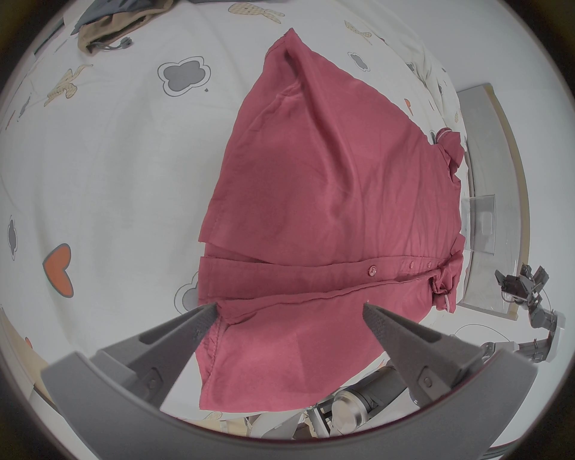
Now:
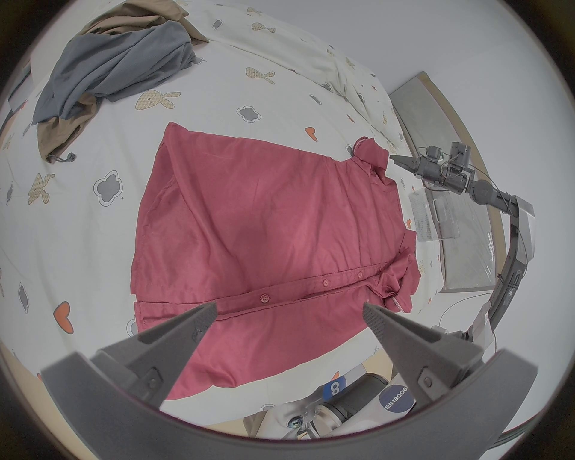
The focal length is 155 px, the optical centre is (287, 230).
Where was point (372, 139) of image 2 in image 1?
[457, 133]
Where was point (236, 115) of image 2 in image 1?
[349, 57]
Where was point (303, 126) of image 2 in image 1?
[403, 95]
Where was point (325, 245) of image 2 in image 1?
[417, 225]
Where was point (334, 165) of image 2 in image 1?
[427, 145]
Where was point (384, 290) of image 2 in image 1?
[439, 286]
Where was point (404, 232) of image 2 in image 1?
[457, 235]
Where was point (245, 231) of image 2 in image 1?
[371, 184]
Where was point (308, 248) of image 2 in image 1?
[408, 223]
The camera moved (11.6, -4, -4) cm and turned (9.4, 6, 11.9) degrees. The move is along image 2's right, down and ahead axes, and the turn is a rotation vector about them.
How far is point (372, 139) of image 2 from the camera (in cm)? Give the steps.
In image 1: (457, 133)
Lens distortion: too large to triangulate
Depth ≈ 32.3 cm
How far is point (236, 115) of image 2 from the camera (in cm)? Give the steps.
In image 1: (349, 57)
Lens distortion: too large to triangulate
Depth ≈ 23.8 cm
